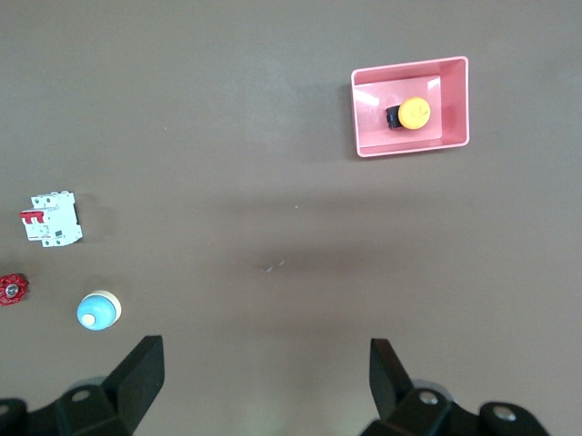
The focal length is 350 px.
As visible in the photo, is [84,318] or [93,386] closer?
[93,386]

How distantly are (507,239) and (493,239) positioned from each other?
2.3 cm

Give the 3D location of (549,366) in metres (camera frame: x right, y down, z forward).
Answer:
(0.437, 0.251, 0.595)

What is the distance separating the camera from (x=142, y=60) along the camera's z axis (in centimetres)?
50.6

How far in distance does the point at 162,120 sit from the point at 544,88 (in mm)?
557

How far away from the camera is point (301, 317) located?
588 mm

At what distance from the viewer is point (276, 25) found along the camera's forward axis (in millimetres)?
491

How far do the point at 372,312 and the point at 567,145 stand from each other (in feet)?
1.269

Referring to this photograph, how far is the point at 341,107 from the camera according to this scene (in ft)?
1.684

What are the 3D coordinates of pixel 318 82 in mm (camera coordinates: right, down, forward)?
(37, -198, 507)

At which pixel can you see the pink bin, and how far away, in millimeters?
[410,150], 457 millimeters

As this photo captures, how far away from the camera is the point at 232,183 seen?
0.543 metres

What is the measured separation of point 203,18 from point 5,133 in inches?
13.83

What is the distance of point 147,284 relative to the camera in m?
0.584

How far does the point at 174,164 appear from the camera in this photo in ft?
1.769

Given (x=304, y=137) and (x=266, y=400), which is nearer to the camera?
(x=304, y=137)

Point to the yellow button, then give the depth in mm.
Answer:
[416, 112], 435 mm

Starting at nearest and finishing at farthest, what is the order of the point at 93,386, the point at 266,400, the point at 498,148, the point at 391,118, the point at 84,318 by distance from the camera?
1. the point at 93,386
2. the point at 391,118
3. the point at 498,148
4. the point at 84,318
5. the point at 266,400

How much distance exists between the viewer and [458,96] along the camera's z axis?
0.459 metres
